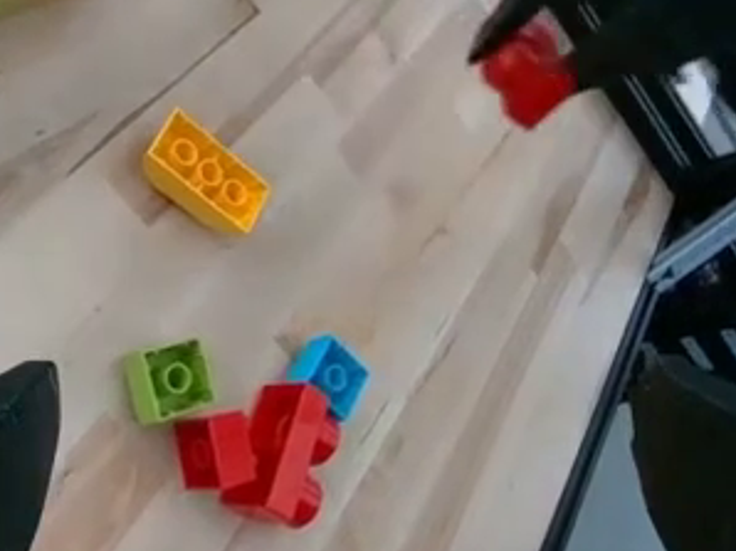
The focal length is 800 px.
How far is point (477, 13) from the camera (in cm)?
60.3
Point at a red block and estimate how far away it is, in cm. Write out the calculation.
Pixel: (529, 77)
Edge pixels: (506, 45), (557, 106)
Span in the image = sqrt((557 - 506)^2 + (106 - 45)^2) = 80 px
True span: about 3.9 cm
Distance from the camera = focal length * true span / span in the image = 800 * 3.9 / 80 = 39.0 cm
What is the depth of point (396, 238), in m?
0.49
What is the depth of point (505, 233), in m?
0.56
